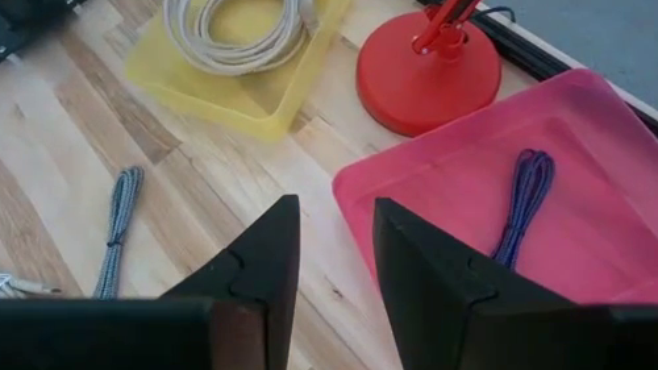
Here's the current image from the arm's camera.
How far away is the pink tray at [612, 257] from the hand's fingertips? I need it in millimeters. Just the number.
374

